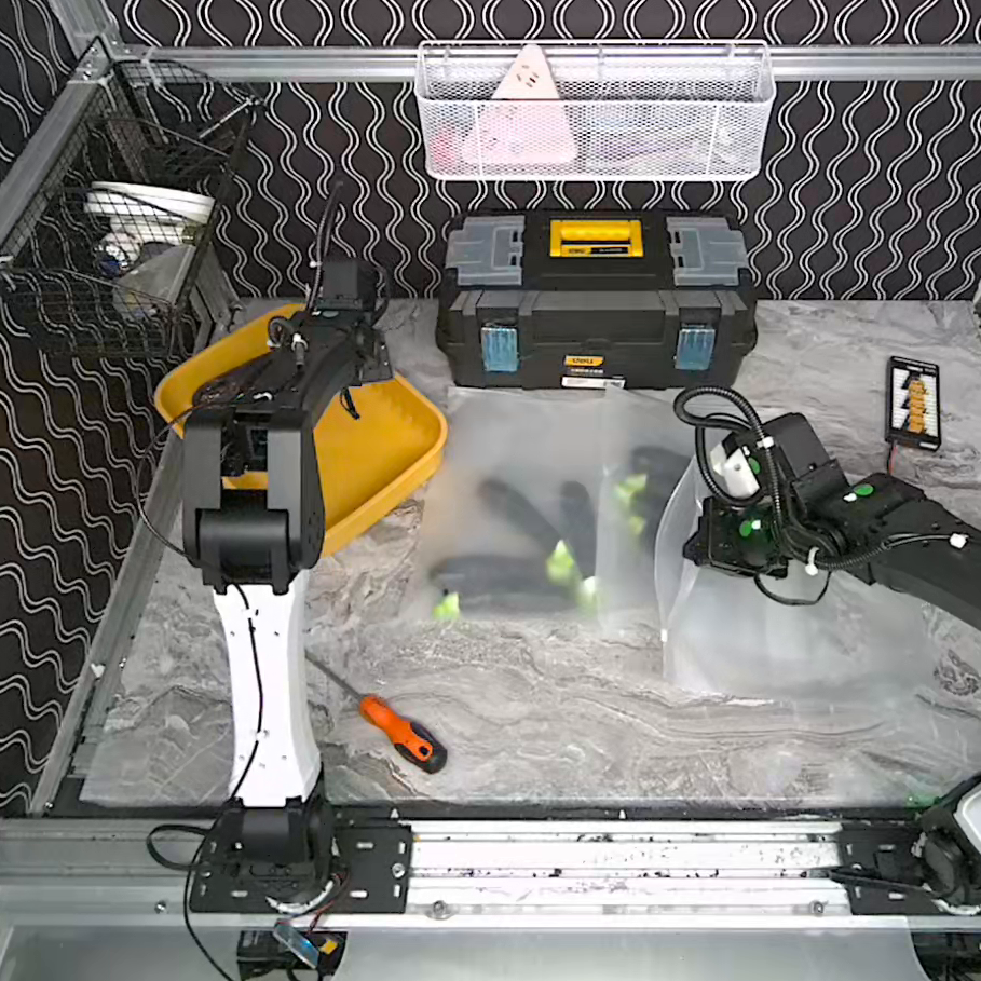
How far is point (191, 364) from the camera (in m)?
1.065
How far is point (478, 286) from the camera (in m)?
0.987
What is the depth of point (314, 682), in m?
0.875
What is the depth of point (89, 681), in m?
0.927
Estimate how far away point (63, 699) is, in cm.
89.0
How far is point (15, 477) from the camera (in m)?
0.801
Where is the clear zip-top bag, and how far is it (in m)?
(508, 532), 0.975 m
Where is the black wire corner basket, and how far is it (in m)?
(110, 221), 0.904 m
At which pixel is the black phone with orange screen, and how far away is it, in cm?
(911, 385), 111.1 cm
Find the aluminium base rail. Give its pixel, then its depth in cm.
(57, 873), 76.8 cm
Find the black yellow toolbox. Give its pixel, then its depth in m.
(569, 303), 0.999 m
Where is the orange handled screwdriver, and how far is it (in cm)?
(410, 739), 80.8 cm
